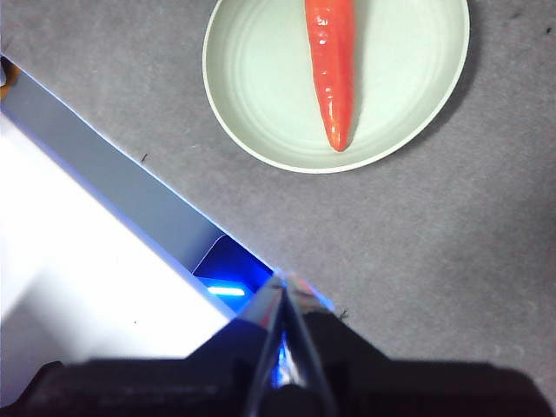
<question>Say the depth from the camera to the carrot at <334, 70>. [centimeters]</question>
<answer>28.9 cm</answer>
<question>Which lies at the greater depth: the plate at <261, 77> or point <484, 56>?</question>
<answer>The plate at <261, 77></answer>
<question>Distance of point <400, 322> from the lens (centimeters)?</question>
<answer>27.5 cm</answer>
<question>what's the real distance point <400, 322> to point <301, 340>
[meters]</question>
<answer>0.201 m</answer>
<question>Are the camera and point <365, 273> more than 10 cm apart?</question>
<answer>Yes</answer>
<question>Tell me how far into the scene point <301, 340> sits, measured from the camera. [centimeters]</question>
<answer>9.5 cm</answer>
